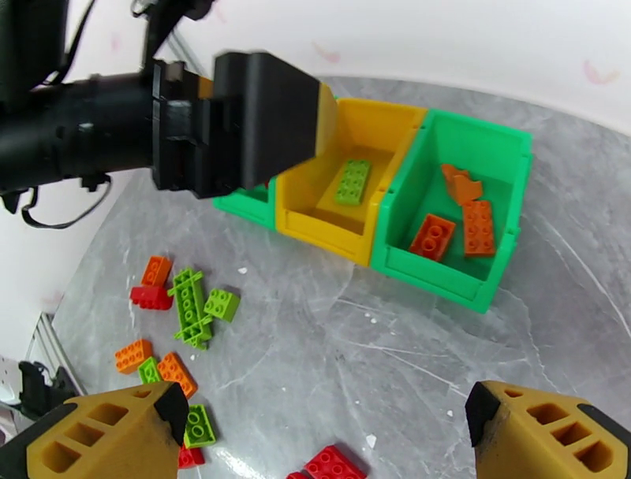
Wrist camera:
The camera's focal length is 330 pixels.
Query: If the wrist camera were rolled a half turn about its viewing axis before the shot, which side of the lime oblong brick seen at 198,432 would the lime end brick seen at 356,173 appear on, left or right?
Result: left
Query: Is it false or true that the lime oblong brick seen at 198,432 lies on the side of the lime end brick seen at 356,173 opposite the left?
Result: false
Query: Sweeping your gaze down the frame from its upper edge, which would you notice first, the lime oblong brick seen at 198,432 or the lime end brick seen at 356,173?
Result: the lime end brick
